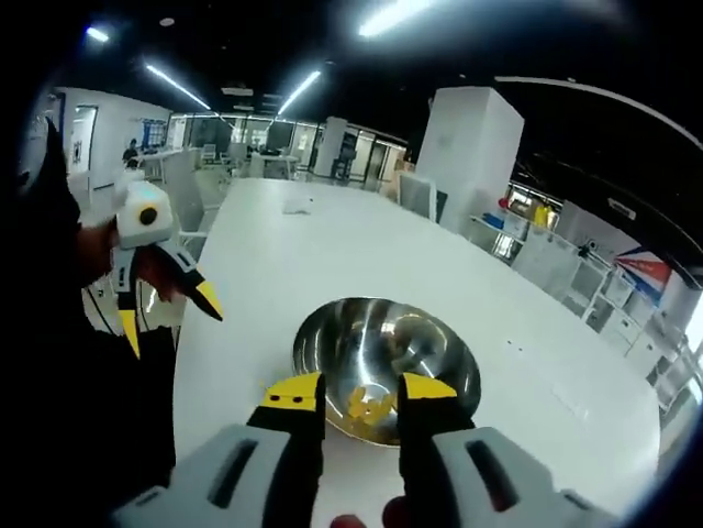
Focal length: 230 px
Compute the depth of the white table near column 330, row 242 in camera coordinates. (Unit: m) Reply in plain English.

Around 0.68 m.

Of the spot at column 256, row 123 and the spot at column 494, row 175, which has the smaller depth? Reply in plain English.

That's the spot at column 494, row 175.

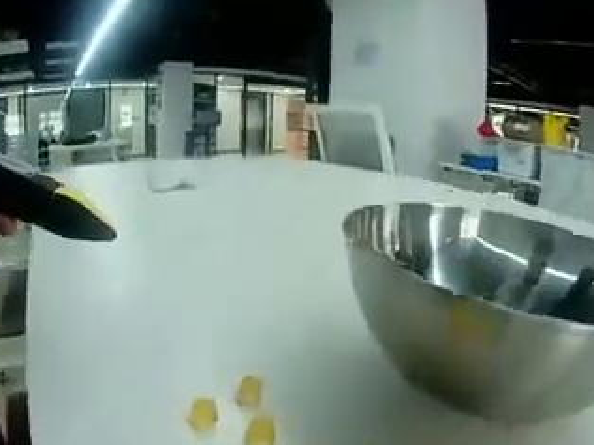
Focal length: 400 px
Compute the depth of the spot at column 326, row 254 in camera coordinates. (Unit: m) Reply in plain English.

Around 0.44 m.

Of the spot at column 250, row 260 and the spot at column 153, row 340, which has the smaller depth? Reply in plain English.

That's the spot at column 153, row 340.

